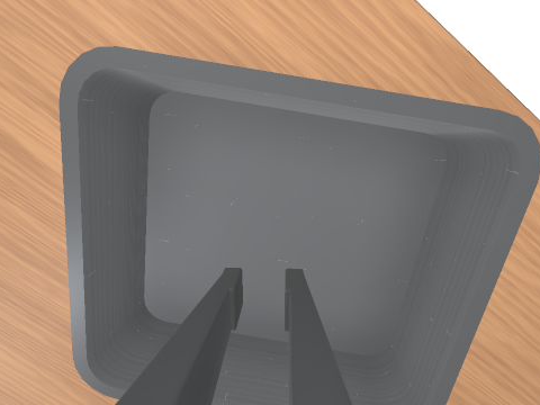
quick q: the spot at pixel (504, 334) farther from cam than the spot at pixel (523, 68)?
Answer: no
quick q: the spot at pixel (8, 117) farther from cam than the spot at pixel (278, 6)?
Answer: yes
Guess how far the spot at pixel (249, 136) is from the lens.
Answer: 0.157 meters
So how far is the bin at (277, 205) from the spot at pixel (271, 125)?
Answer: 0.049 meters
